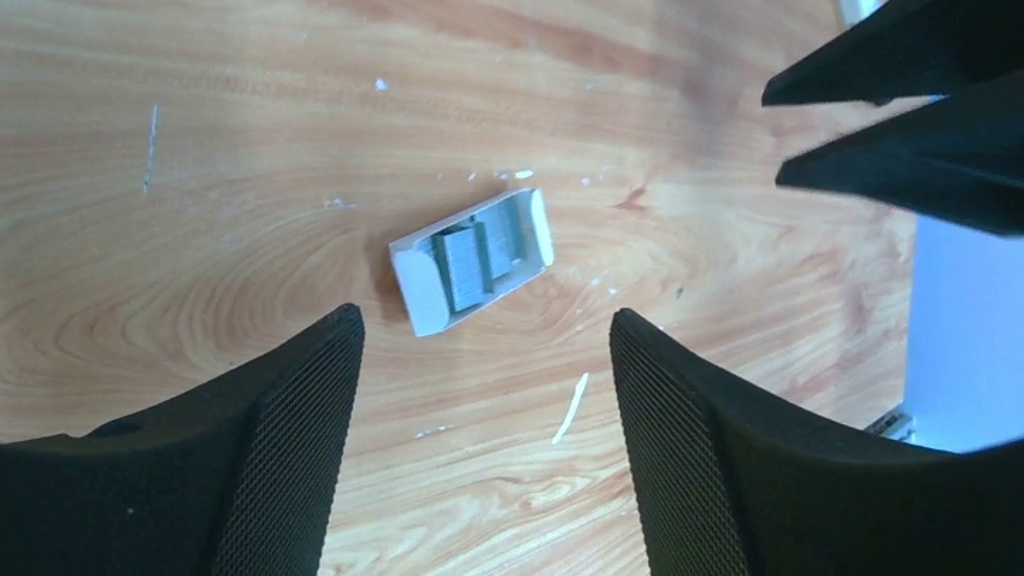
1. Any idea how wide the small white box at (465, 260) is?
Best guess: 0.03 metres.
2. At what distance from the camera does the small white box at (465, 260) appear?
0.21 metres, roughly.
